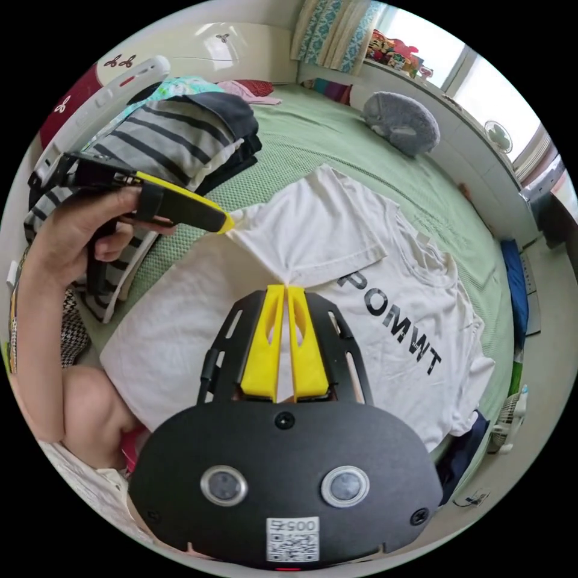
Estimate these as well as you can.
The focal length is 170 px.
Compute the depth of the spot at 431,321 in camera coordinates. [mm] Number only. Answer: 219
What's the camera's distance to the spot at 425,301? [mm] Number only. Answer: 230
Guess how far the spot at 394,271 is from the lens. [mm] Number only. Answer: 237
For the spot at 406,214 and the spot at 233,230, which is farther from the camera? Answer: spot at 406,214
At what distance from the camera does the spot at 186,360 appear? [mm] Number only. Answer: 166
